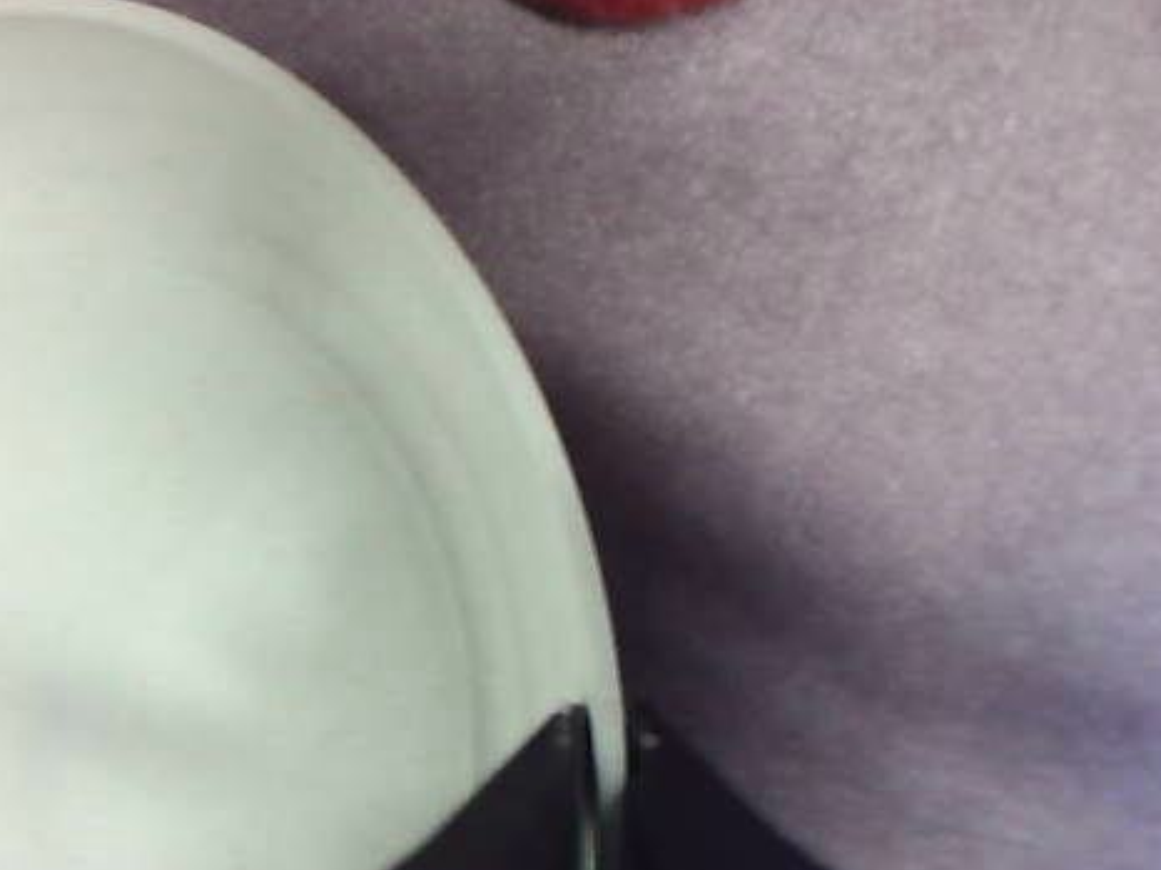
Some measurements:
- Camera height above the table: 177 millimeters
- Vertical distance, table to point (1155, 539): 0 millimeters
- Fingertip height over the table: 45 millimeters
